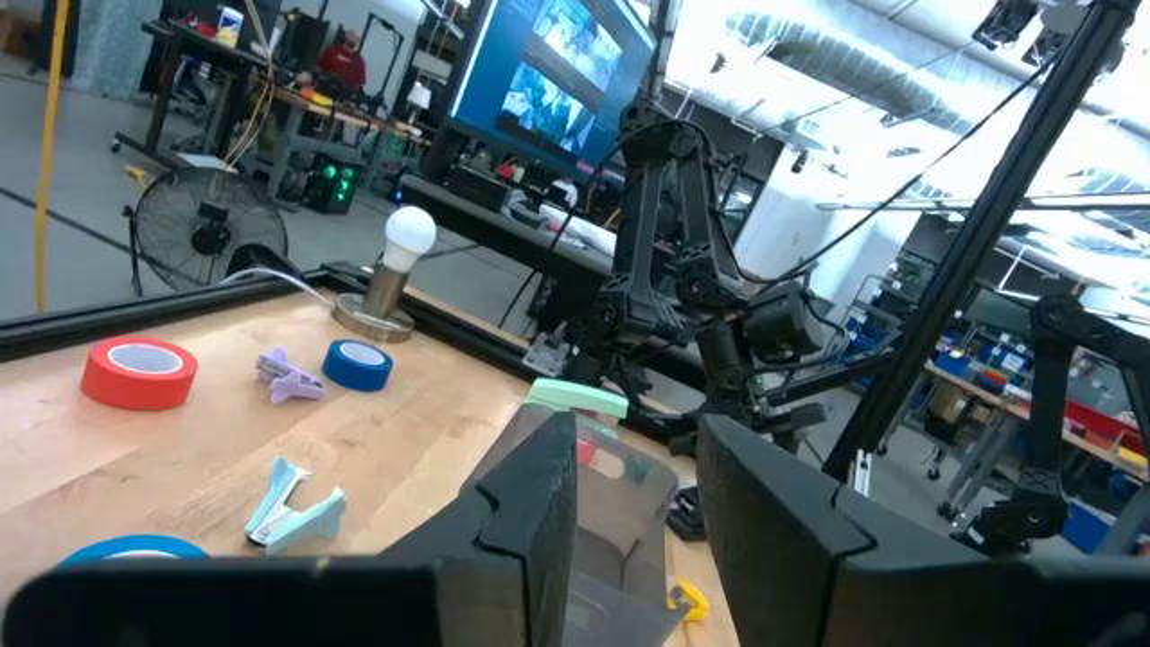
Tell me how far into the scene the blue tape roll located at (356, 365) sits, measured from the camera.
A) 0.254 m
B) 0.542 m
B
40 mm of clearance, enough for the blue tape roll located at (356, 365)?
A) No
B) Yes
A
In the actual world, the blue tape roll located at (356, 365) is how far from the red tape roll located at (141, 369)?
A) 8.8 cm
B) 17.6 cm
B
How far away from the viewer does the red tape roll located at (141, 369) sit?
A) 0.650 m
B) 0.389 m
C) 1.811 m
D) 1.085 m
B
